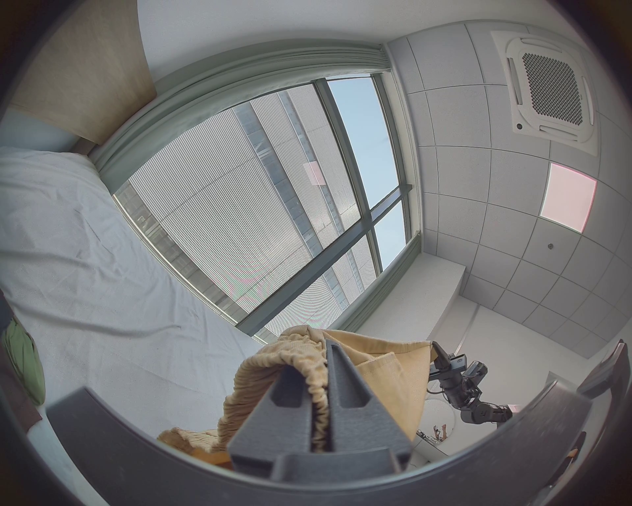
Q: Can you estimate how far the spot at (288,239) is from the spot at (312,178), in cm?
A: 55.3 cm
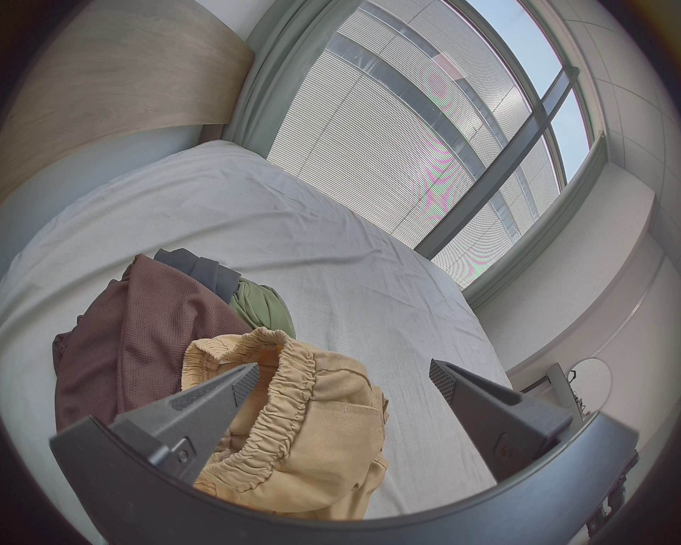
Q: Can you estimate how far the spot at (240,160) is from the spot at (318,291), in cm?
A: 69.3 cm
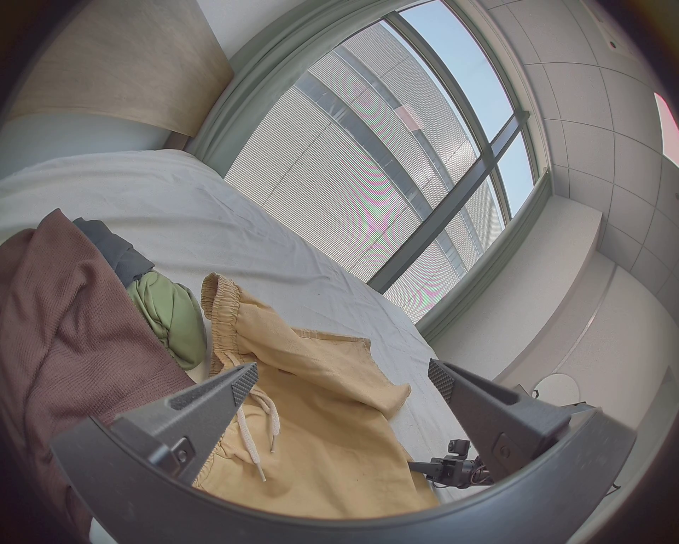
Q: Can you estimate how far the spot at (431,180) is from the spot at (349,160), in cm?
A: 70.2 cm
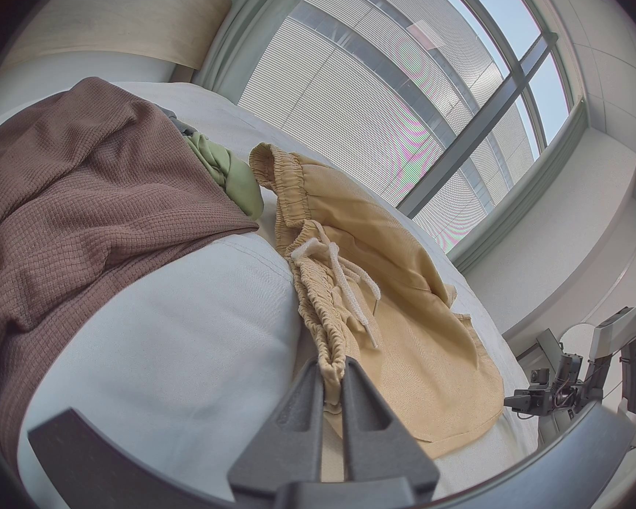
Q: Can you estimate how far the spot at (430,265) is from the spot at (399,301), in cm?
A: 6.3 cm
